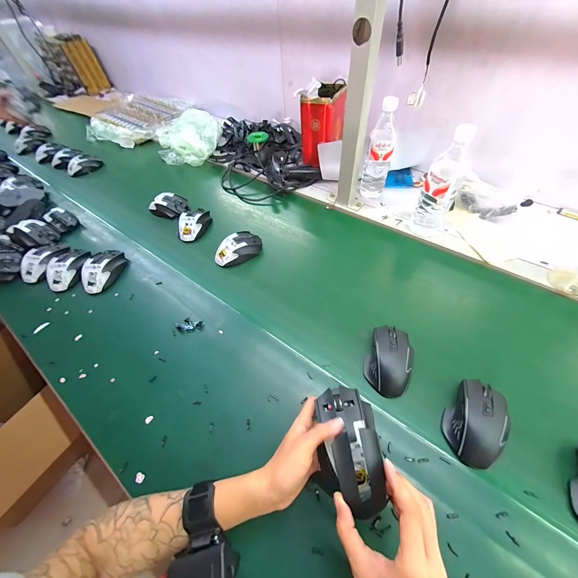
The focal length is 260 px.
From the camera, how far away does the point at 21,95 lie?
90.7 cm

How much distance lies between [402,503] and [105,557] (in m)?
0.32

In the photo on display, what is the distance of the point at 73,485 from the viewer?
99.6cm

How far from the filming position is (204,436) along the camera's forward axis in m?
0.39

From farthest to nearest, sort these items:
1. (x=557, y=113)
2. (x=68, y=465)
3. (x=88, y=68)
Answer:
(x=88, y=68) → (x=68, y=465) → (x=557, y=113)

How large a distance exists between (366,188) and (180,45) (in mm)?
1069

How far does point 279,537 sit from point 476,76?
94.9cm

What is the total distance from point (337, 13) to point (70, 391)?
3.443ft

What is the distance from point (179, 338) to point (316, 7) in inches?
35.33

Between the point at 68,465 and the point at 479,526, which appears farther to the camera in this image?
the point at 68,465

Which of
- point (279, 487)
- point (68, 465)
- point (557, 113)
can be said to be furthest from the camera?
point (68, 465)

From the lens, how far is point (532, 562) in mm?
291

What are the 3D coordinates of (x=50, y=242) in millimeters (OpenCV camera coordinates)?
(-597, -116, 643)

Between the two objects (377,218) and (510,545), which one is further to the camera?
(377,218)

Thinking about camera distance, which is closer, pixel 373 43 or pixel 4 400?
pixel 373 43

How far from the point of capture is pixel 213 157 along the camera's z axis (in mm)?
874

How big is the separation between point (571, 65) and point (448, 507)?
2.713ft

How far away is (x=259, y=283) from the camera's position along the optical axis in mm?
625

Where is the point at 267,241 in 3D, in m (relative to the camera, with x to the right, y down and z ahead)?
(-0.055, -0.118, 0.643)

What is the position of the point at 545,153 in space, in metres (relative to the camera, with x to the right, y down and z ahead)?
(0.608, -0.321, 0.608)

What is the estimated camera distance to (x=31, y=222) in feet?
2.14

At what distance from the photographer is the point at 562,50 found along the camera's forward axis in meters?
0.51

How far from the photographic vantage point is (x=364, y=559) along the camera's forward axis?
234mm
